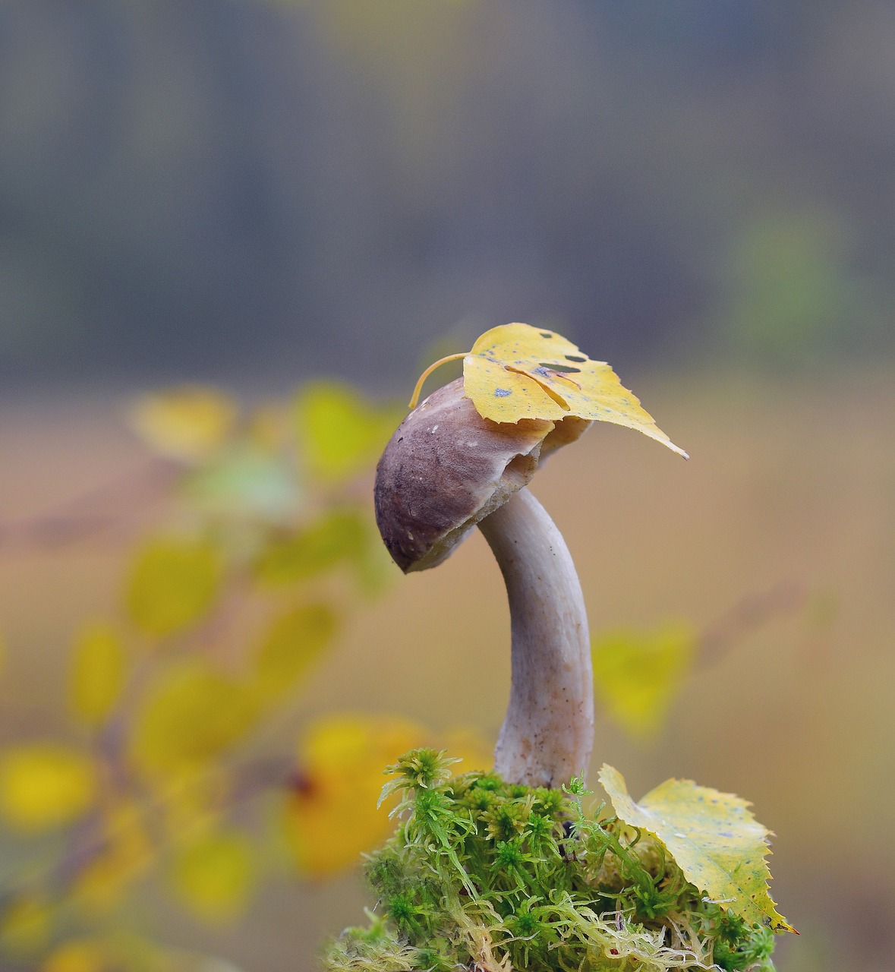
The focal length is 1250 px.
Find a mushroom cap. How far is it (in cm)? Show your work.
Position in the image: (454, 474)
Opposite edges: (380, 530), (571, 415)
Apparent size = √((571 - 380)² + (530 - 415)²) = 223 px
Physical size ≈ 3.8 cm
Depth = focal length × physical size / apparent size = 1250 × 3.8 / 223 = 21.3 cm
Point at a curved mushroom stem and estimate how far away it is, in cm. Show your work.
Position in the image: (543, 648)
Opposite edges: (523, 488), (555, 785)
Apparent size = √((555 - 523)² + (785 - 488)²) = 299 px
Physical size ≈ 5.7 cm
Depth = focal length × physical size / apparent size = 1250 × 5.7 / 299 = 23.8 cm
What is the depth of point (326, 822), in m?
0.268
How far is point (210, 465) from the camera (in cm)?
30.1
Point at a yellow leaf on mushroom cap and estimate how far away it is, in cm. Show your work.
Position in the image: (544, 382)
Opposite edges: (441, 358), (688, 456)
Apparent size = √((688 - 441)² + (456 - 358)²) = 266 px
Physical size ≈ 4.5 cm
Depth = focal length × physical size / apparent size = 1250 × 4.5 / 266 = 21.1 cm
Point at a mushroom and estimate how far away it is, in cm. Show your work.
Position in the image: (527, 553)
Opposite edges: (436, 392), (576, 771)
Apparent size = √((576 - 436)² + (771 - 392)²) = 404 px
Physical size ≈ 7.6 cm
Depth = focal length × physical size / apparent size = 1250 × 7.6 / 404 = 23.5 cm
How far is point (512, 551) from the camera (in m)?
0.234
